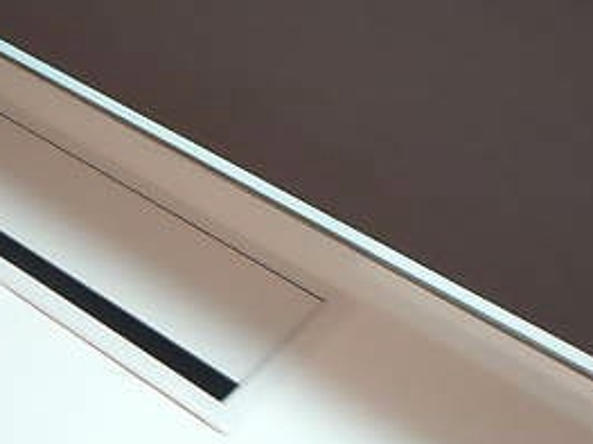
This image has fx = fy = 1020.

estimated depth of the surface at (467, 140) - 49.6 centimetres
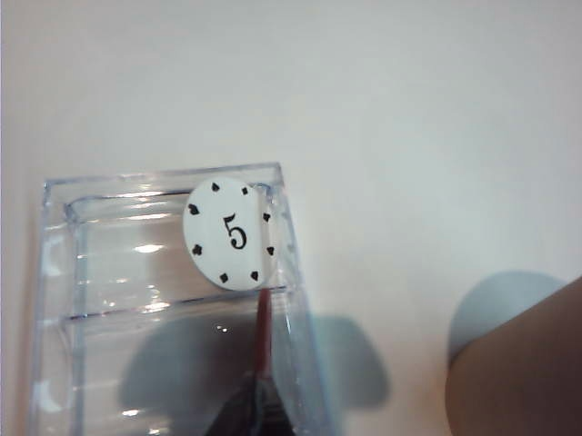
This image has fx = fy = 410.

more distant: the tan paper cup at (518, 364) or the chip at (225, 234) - The chip
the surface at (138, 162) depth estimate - 16.3 centimetres
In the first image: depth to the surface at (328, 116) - 53.9 centimetres
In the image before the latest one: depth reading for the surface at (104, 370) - 49.4 centimetres
